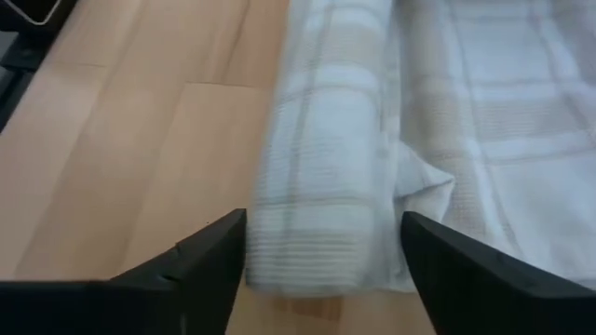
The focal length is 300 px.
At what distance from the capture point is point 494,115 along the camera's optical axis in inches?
5.63

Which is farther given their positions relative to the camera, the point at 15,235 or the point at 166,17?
the point at 166,17

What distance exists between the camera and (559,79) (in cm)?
14.7

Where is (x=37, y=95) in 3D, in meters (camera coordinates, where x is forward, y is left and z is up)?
(0.174, 0.151, 0.043)

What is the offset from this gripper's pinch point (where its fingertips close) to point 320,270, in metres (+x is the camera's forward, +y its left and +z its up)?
(-0.020, 0.004, -0.012)

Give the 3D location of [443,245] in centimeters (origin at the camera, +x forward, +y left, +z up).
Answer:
(8.0, -3.9, -2.0)

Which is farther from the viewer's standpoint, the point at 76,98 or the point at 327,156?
the point at 76,98

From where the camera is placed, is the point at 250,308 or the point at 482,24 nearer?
the point at 250,308

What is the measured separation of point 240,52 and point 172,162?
0.242 ft

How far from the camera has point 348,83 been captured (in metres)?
0.113

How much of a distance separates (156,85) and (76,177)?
64 mm

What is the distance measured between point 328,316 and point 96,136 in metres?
0.148

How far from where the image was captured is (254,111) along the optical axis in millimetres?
158

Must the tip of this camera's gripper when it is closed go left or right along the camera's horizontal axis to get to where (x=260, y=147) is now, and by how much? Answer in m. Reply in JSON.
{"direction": "left", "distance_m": 0.029}

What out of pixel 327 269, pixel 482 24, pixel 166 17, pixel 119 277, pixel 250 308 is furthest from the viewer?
pixel 166 17

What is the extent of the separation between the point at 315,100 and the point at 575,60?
14.1 cm

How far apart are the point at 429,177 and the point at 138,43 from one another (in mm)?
181

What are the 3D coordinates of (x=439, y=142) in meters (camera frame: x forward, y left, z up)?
(0.134, -0.063, 0.012)

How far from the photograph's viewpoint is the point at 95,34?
188mm

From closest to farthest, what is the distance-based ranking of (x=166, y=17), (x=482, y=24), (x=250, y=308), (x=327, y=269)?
(x=327, y=269) → (x=250, y=308) → (x=482, y=24) → (x=166, y=17)

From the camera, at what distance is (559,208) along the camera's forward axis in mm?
124

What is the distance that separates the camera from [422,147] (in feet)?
0.444

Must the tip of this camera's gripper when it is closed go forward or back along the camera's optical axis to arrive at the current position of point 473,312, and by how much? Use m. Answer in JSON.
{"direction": "back", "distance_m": 0.040}

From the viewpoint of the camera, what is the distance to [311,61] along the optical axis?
0.118 m

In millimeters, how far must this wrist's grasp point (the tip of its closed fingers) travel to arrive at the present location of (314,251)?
20

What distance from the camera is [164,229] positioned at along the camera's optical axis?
0.454 ft

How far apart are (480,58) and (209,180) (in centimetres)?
15.2
